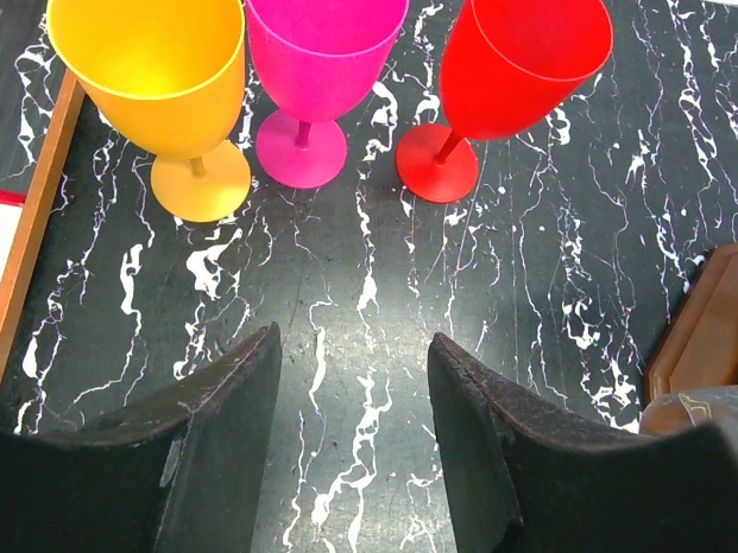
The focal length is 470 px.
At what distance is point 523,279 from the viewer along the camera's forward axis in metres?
0.399

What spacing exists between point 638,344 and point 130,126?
1.371 feet

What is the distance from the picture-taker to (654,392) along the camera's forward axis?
15.30 inches

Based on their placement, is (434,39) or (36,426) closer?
(36,426)

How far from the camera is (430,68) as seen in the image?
1.410 ft

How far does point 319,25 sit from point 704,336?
39.8 centimetres

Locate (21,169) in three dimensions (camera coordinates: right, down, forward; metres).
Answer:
(-0.256, -0.079, 0.335)

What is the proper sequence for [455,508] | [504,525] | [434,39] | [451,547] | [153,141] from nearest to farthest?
[504,525], [455,508], [153,141], [451,547], [434,39]

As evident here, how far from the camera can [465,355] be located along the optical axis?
4.62 inches

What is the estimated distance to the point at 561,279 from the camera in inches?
16.00

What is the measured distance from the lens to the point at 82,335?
0.319 meters

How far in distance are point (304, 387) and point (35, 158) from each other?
0.863 feet

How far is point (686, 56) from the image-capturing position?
1.638 ft

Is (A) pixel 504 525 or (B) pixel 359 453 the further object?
(B) pixel 359 453

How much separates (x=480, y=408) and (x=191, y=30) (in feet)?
0.851

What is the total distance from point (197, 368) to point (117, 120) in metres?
0.178

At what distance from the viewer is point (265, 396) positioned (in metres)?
0.125

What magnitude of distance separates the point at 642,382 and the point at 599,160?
8.11 inches

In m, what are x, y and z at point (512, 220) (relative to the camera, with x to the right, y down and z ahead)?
(0.125, -0.049, 0.410)

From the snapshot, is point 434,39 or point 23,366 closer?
point 23,366

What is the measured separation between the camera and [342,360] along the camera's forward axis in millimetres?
352

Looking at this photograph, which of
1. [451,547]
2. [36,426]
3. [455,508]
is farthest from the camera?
[451,547]

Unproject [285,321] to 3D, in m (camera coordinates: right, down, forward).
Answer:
(-0.063, 0.034, 0.350)
